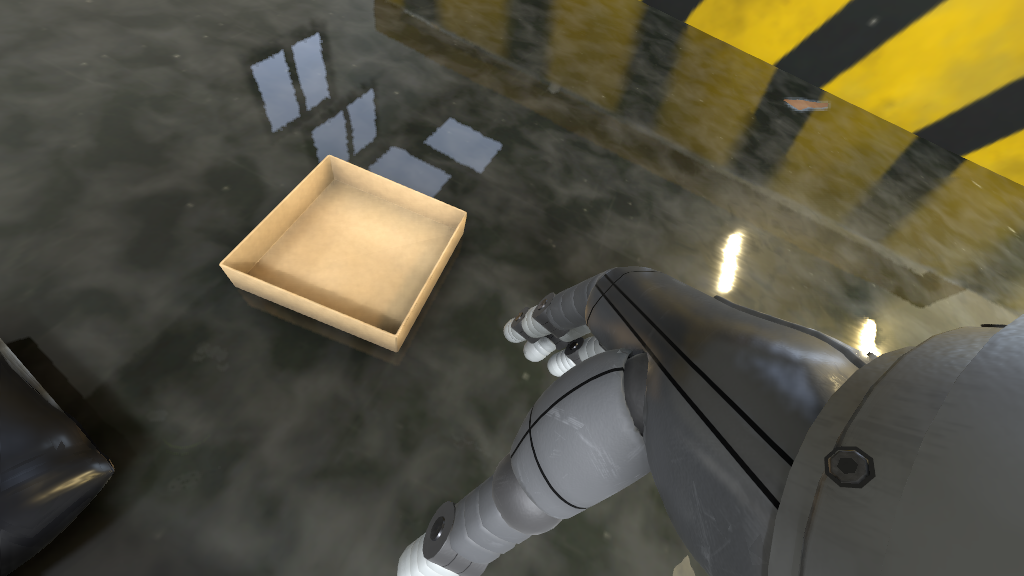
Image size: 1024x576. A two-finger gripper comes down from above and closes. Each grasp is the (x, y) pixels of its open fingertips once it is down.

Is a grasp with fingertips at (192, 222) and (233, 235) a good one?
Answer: No

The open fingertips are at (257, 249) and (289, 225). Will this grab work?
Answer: No

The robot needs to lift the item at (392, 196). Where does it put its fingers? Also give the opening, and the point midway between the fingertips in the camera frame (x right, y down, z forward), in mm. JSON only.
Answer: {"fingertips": [[424, 264], [455, 279]], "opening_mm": 30, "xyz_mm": [-63, -14, 332]}

